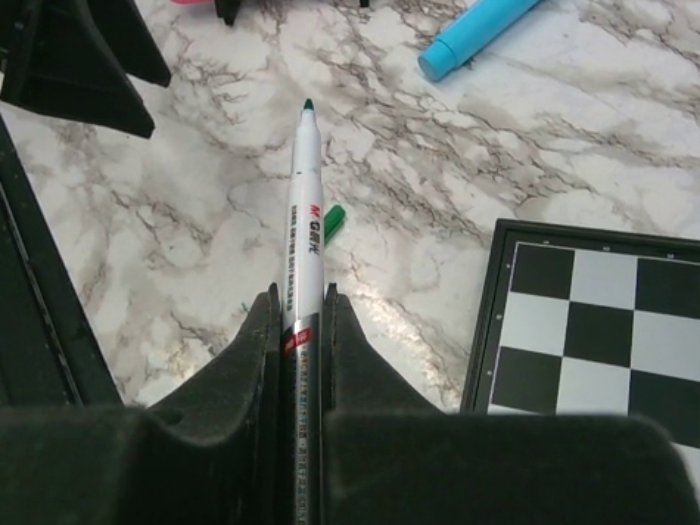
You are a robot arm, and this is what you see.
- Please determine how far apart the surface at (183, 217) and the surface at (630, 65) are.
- approximately 37.9 centimeters
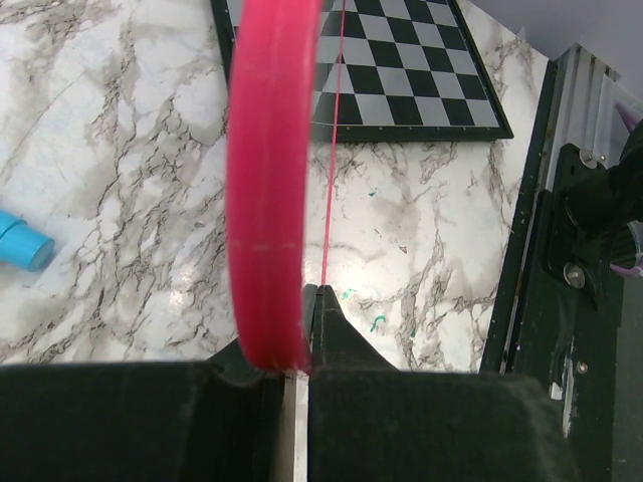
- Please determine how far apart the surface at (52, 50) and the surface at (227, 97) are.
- approximately 13.9 centimeters
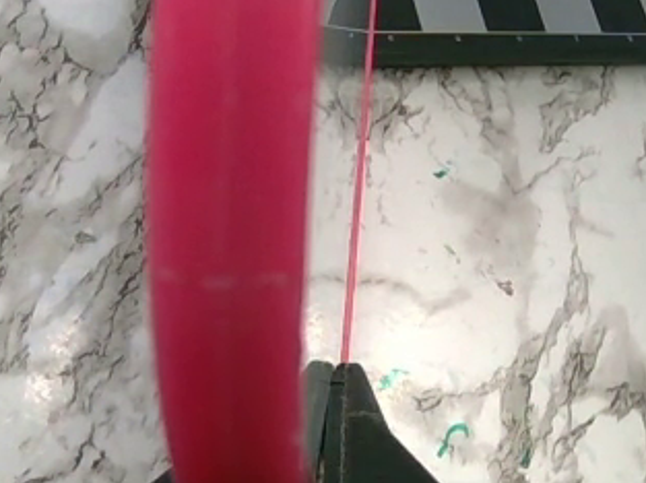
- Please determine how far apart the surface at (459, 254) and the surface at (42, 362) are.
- approximately 18.1 centimeters
